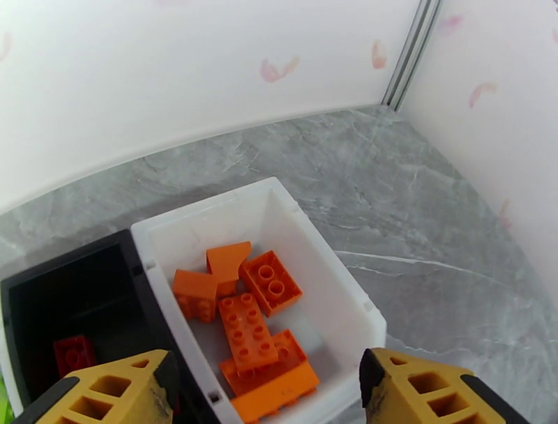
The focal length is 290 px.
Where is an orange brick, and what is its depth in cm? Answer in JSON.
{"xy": [225, 259], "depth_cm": 23.3}
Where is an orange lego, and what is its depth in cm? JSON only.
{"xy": [264, 274], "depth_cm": 24.8}
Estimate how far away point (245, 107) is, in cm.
40.4
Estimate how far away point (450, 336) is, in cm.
25.3
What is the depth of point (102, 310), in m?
0.21
